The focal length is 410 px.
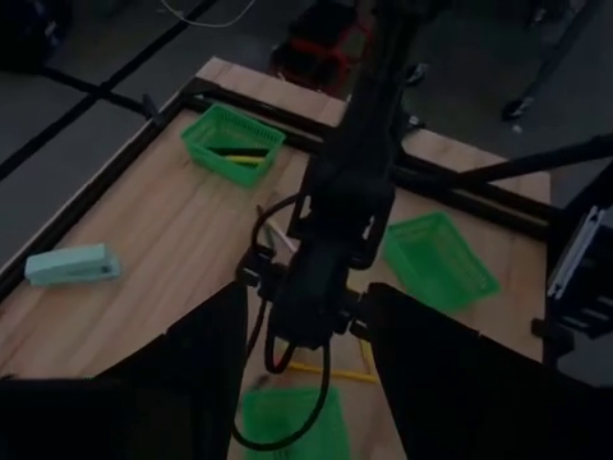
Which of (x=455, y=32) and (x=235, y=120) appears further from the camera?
(x=455, y=32)

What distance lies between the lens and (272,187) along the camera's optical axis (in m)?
0.73

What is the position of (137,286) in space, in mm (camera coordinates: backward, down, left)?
(-580, 82, 245)

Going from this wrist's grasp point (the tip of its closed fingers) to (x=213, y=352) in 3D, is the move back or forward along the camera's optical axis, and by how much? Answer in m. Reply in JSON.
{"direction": "back", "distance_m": 0.043}

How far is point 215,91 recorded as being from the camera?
83.4 centimetres

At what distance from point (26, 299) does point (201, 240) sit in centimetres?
25.6

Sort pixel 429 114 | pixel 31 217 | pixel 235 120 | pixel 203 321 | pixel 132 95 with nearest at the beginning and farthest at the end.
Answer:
pixel 203 321, pixel 235 120, pixel 31 217, pixel 132 95, pixel 429 114

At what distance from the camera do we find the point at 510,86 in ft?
8.23

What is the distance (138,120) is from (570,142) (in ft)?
7.31

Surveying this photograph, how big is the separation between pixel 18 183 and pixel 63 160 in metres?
0.20

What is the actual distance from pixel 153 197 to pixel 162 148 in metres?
0.12

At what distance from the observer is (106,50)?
2.27m

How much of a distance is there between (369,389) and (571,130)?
2343 mm

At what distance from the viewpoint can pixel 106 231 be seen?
624 mm

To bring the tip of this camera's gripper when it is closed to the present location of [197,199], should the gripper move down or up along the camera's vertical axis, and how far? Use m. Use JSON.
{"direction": "up", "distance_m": 0.071}

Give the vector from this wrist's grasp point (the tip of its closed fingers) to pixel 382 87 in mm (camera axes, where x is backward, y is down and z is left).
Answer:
(-253, -143, -63)

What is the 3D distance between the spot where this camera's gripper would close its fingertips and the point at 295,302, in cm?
24.5

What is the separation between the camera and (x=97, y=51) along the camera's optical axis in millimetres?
2253

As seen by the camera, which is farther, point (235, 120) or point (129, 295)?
point (235, 120)

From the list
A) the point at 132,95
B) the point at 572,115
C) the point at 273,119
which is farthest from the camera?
the point at 572,115

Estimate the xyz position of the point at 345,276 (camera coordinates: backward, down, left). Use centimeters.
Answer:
(-37.0, 4.1, -3.4)

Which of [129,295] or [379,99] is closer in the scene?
[379,99]

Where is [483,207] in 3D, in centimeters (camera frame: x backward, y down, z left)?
(-76.2, -4.0, -31.4)

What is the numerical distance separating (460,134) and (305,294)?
205.3 cm

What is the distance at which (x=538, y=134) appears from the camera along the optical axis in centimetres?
226.7

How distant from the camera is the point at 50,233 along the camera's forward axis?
0.60m

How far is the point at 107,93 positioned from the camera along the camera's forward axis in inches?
81.20
